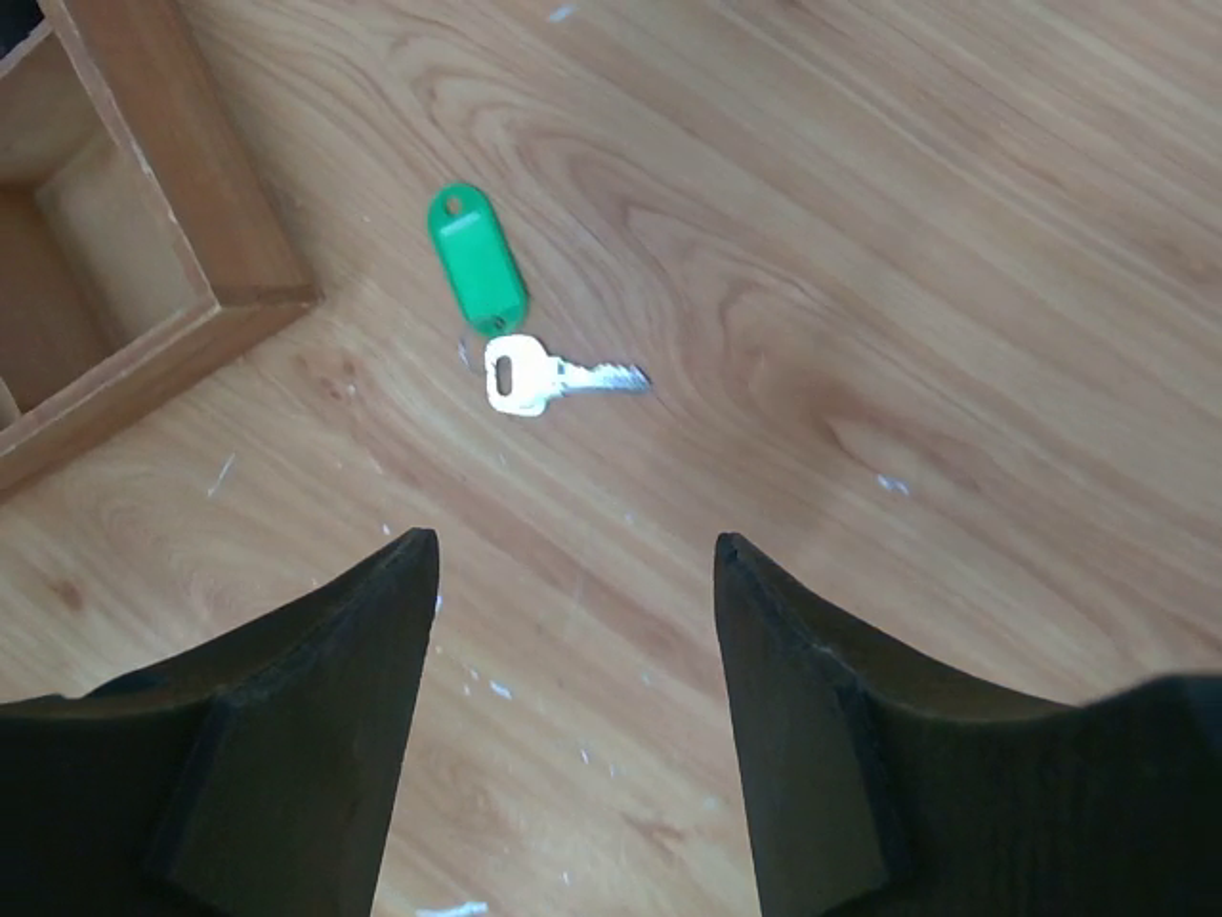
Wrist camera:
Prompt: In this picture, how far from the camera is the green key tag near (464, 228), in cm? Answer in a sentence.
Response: The green key tag near (464, 228) sits 22.8 cm from the camera.

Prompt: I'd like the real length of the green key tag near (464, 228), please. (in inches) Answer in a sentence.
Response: Physically, the green key tag near (464, 228) is about 1.9 in in length.

